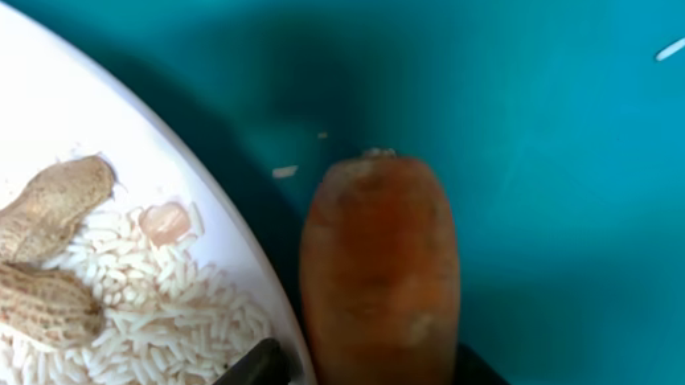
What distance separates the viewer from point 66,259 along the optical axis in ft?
0.323

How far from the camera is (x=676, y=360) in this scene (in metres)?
0.095

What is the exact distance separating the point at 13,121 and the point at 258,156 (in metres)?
0.052

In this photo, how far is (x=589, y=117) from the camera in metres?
0.090

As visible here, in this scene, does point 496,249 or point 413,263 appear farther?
point 496,249

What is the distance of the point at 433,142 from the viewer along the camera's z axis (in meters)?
0.094

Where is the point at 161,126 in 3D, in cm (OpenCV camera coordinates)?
(-3.8, -1.4, 9.4)

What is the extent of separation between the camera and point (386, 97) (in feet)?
0.306

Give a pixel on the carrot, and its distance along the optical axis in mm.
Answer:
(378, 289), 73 mm

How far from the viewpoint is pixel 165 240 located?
9.5cm

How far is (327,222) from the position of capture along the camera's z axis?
7.8 centimetres

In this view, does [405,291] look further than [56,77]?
No

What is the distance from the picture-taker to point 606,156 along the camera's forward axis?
9.0cm

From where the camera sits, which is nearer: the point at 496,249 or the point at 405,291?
the point at 405,291

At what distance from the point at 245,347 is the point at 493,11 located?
0.089 m

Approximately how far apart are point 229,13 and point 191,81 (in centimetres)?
1.7

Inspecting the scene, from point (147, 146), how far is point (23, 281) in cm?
4.0

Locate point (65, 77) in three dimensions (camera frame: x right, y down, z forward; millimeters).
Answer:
(-58, -24, 94)
